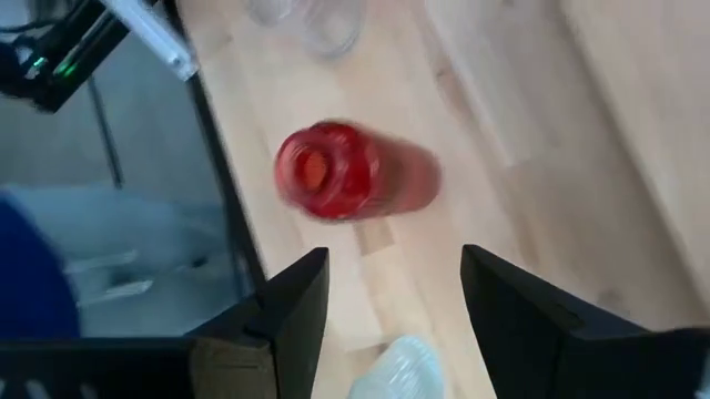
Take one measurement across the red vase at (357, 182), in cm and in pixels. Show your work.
Actual span ≈ 4.3 cm
Opposite edges: (357, 125), (357, 218)
Apparent span = 218 − 125 = 93 px
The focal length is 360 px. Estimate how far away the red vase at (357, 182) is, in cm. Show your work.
Depth = focal length × actual span / apparent span = 360 × 4.3 / 93 = 16.6 cm
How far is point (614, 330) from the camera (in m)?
0.059
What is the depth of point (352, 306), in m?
0.300
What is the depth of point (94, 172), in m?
1.969
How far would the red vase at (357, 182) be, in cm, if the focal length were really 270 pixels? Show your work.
Depth = focal length × actual span / apparent span = 270 × 4.3 / 93 = 12.5 cm
